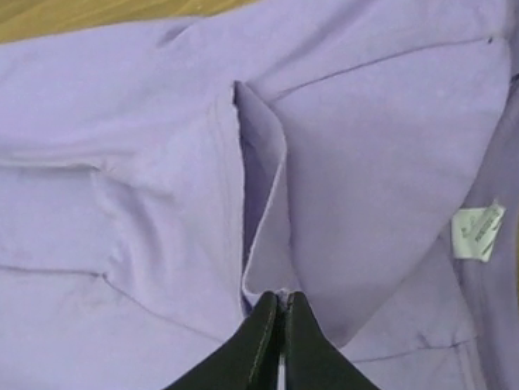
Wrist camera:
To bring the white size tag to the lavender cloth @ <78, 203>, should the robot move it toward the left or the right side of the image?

Left

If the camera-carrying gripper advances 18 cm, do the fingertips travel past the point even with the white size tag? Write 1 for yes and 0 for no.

1

